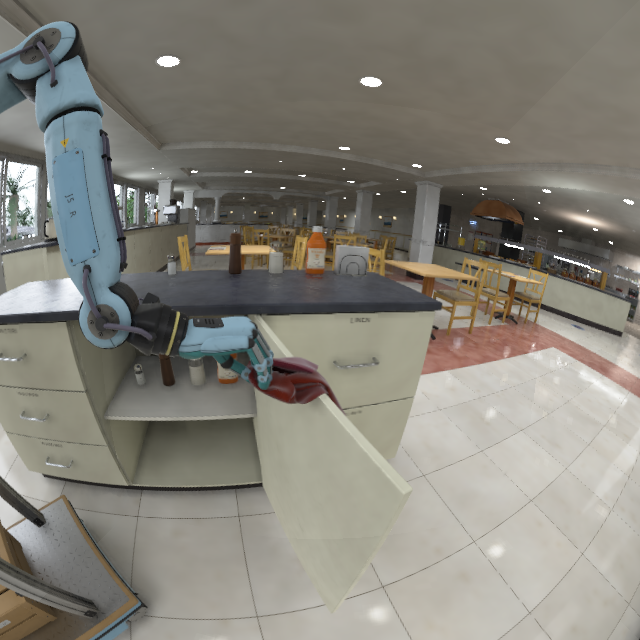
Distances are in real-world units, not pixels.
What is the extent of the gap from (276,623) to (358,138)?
16.450ft

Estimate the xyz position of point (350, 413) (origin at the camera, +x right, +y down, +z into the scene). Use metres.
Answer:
(0.111, 0.341, 0.974)

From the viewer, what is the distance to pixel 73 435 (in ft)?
2.216

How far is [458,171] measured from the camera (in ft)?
14.206

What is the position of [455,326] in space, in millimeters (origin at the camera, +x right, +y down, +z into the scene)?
(1802, 86, 3409)

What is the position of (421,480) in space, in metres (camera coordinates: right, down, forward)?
(0.502, 0.793, 1.158)

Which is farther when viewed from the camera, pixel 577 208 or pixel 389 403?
pixel 577 208

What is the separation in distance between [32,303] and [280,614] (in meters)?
1.323

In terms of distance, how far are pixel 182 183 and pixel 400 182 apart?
7.122m

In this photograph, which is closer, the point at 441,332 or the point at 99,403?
the point at 99,403

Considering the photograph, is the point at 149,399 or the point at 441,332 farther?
the point at 441,332

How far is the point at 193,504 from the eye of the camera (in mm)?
927

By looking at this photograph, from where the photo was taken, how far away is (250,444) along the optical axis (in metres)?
1.204

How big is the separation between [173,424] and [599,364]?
4.752m

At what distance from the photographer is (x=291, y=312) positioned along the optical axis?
760mm

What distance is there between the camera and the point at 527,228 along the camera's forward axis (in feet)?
34.725

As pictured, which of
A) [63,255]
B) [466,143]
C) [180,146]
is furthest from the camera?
[180,146]

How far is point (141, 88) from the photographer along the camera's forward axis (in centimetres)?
166.7

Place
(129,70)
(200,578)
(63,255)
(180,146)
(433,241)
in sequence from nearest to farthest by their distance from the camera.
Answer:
1. (63,255)
2. (200,578)
3. (129,70)
4. (180,146)
5. (433,241)

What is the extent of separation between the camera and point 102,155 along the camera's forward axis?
215 mm

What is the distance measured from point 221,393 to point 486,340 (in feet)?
10.349

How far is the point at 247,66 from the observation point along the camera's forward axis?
164.6cm

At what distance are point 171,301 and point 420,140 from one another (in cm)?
411.4
